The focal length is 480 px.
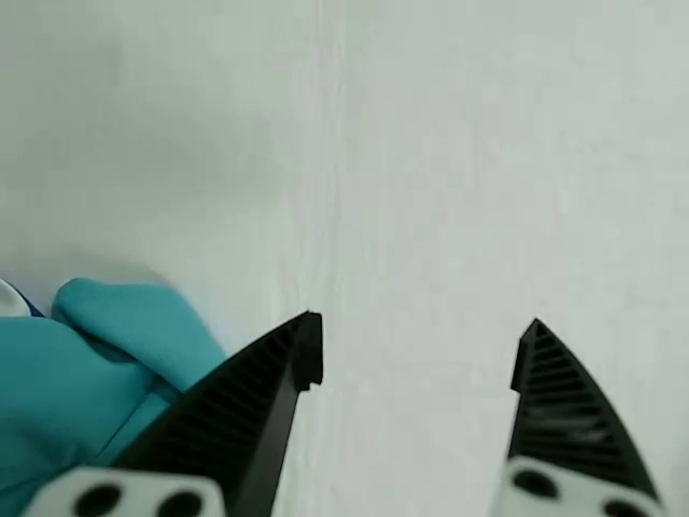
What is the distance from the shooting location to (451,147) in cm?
23.6

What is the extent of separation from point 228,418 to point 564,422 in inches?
2.41

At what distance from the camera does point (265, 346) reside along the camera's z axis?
11.1cm

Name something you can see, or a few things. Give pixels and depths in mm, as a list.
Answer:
- teal shirt [98, 354]: 203 mm

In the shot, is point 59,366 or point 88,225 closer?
point 59,366

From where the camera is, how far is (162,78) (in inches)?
9.59

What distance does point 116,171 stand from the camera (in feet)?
0.811

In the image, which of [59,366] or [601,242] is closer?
[59,366]

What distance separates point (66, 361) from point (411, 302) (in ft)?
0.496

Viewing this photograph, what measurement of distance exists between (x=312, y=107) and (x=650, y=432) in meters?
0.228

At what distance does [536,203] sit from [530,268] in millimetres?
32

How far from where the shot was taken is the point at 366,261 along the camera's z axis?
0.792 feet

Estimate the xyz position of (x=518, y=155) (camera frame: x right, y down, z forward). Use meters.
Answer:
(0.084, -0.048, 0.235)

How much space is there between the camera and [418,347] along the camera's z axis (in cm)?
24.2

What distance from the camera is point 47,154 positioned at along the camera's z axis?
249 millimetres

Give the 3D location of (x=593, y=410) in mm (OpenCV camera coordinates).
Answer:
(47, 29, 91)

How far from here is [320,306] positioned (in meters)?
0.244
